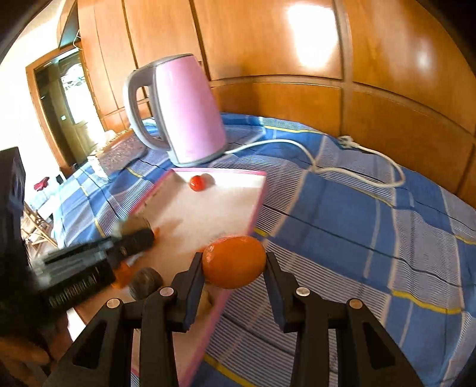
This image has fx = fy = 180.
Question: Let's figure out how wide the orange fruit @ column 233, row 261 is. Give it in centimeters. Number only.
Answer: 4

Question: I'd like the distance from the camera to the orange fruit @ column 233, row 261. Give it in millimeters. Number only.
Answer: 97

